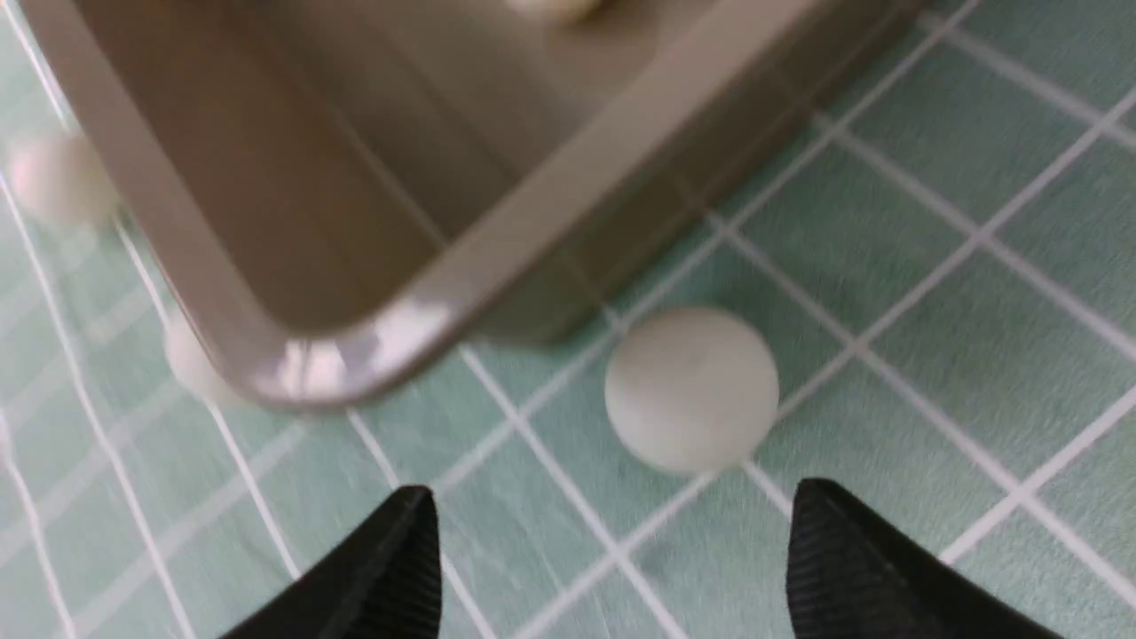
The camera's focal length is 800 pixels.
The camera is separated from the ball by 187 mm.
The width of the ball is 41 mm.
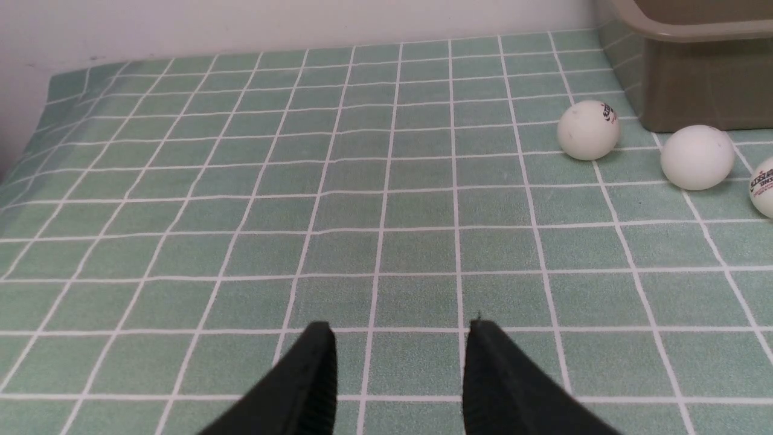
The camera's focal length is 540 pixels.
The camera is separated from the balls by 362 mm.
The width of the balls is 40 mm.
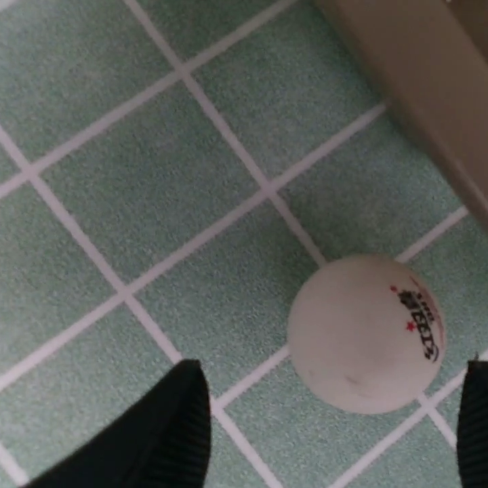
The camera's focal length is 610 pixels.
The camera is separated from the ball by 139 mm.
